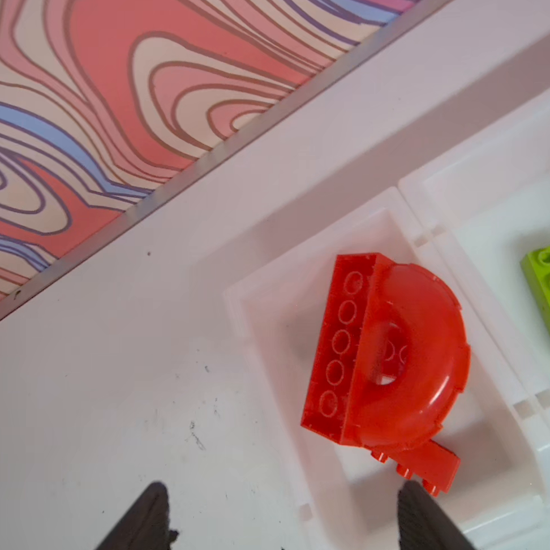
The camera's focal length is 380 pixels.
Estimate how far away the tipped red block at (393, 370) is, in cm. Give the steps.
Physical size ≈ 7.9 cm
Edges: (316, 354), (464, 386)
Apparent size = sqrt((464 - 316)^2 + (386 - 354)^2) = 151 px
Depth = focal length * physical size / apparent size = 380 * 7.9 / 151 = 19.9 cm
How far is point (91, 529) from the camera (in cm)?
31.8
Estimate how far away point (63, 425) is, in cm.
35.5
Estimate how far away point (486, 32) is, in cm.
31.0
